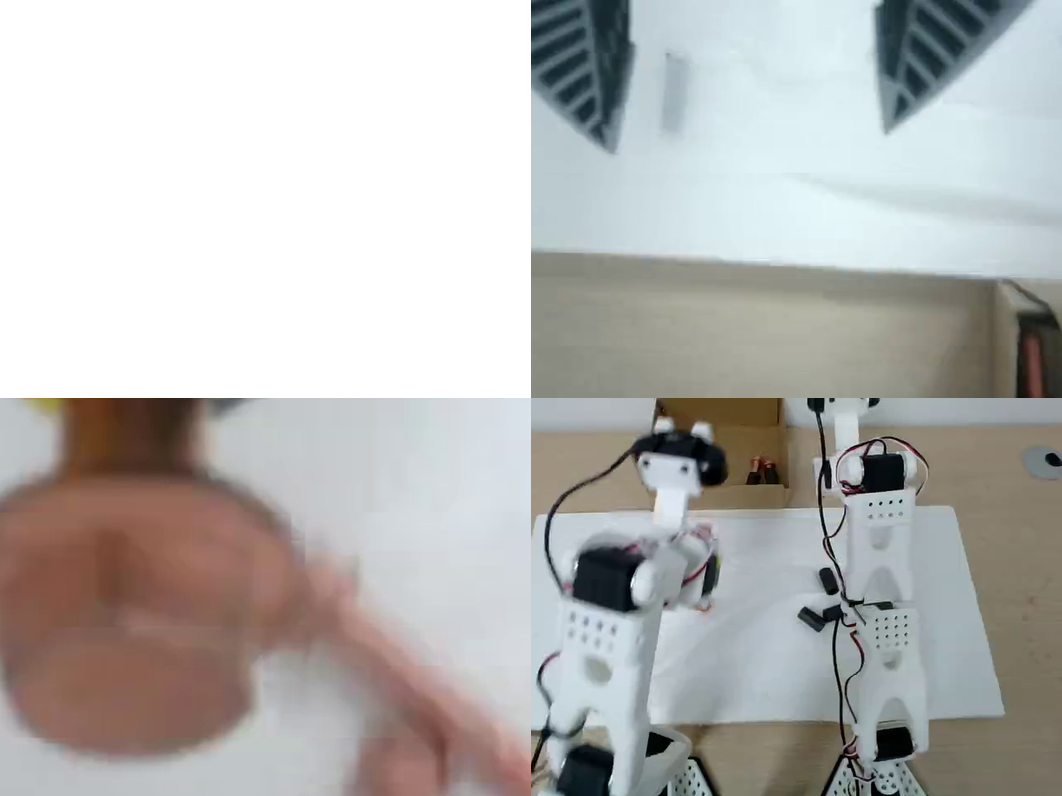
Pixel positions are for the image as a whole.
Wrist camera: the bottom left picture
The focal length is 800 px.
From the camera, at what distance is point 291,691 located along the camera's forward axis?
30.6cm

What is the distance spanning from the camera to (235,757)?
0.995 feet

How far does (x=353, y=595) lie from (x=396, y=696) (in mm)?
39

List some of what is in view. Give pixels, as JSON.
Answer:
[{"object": "copper bolt", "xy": [122, 613]}]

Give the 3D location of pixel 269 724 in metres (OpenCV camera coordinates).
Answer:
(0.001, 0.047, 0.305)

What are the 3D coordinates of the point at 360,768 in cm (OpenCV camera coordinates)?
(3.3, 6.2, 30.1)

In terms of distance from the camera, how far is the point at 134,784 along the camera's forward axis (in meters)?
0.299

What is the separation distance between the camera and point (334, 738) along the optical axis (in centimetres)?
30.7

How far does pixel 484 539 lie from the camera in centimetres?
31.4

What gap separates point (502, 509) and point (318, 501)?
67mm

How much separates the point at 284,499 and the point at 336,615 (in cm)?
4.8

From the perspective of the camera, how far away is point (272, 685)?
30.5 centimetres

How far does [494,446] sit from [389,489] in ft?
0.138

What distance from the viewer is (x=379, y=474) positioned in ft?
1.017

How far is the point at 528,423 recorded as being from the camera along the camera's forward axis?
12.44 inches
